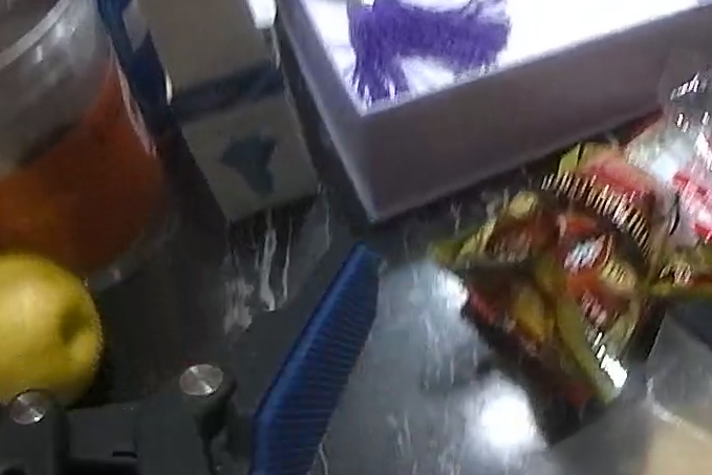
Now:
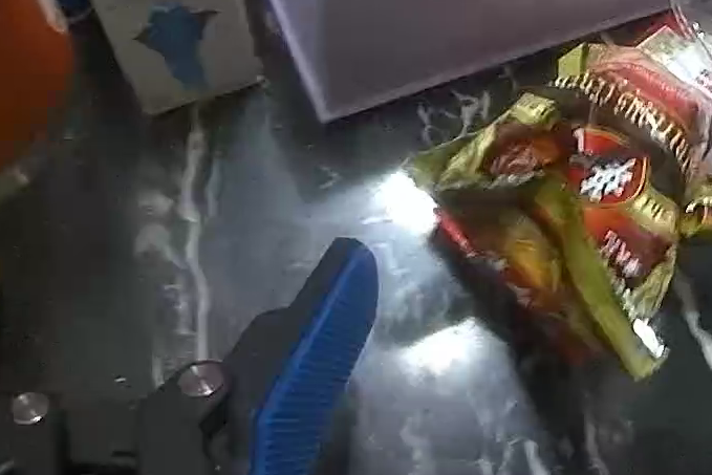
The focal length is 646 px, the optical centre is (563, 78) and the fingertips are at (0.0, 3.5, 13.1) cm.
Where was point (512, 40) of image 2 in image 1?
[528, 144]
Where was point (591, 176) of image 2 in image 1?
[571, 253]
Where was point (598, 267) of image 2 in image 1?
[578, 321]
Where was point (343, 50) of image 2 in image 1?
[385, 165]
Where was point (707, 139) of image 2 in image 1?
[673, 218]
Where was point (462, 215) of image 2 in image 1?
[483, 289]
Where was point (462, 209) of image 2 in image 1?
[482, 284]
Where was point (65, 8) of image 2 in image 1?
[154, 133]
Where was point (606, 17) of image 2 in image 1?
[611, 117]
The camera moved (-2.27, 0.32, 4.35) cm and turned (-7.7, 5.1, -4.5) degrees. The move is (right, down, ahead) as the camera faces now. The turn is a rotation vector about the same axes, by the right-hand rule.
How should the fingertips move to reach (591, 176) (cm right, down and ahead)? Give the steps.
Same point in image 1: (571, 253)
Lens distortion: small
With the camera's turn undone = (571, 253) rotated by (7.7, -5.1, 4.5) degrees = (504, 161)
Parallax in x = 504 - 591 = -87 px
Pixels from centre = 504 - 563 = -59 px
Depth = (focal length * move right - pixels from centre * move ahead) / parallax = (646 * (-2.27) - (-59) * 4.35) / (-87) = (-1466.42 - (-256.65)) / (-87) = -1209.77 / (-87) = 13.9 cm
Right of the camera = (x - centre x) * depth / focal length = (591 - 563) * 13.9 / 646 = 0.6 cm
Down from the camera = (y - centre y) * depth / focal length = (176 - 78) * 13.9 / 646 = 2.1 cm
From the fingertips = (right, down, depth) - fingertips = (0.6, 2.1, 13.9) - (0.0, 3.5, 13.1) = (0.6, -1.4, 0.8) cm
Is that point where the fingertips would close? maybe
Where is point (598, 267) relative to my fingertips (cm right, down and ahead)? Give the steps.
Same point in image 1: (578, 321)
Lens distortion: small
With the camera's turn undone = (578, 321) rotated by (7.7, -5.1, 4.5) degrees = (506, 225)
Parallax in x = 506 - 598 = -92 px
Pixels from centre = 506 - 563 = -57 px
Depth = (focal length * move right - pixels from centre * move ahead) / parallax = (646 * (-2.27) - (-57) * 4.35) / (-92) = (-1466.42 - (-247.95)) / (-92) = -1218.47 / (-92) = 13.2 cm
Right of the camera = (x - centre x) * depth / focal length = (598 - 563) * 13.2 / 646 = 0.7 cm
Down from the camera = (y - centre y) * depth / focal length = (267 - 78) * 13.2 / 646 = 3.9 cm
From the fingertips = (right, down, depth) - fingertips = (0.7, 3.9, 13.2) - (0.0, 3.5, 13.1) = (0.7, 0.4, 0.1) cm
Is that point where the fingertips would close? yes
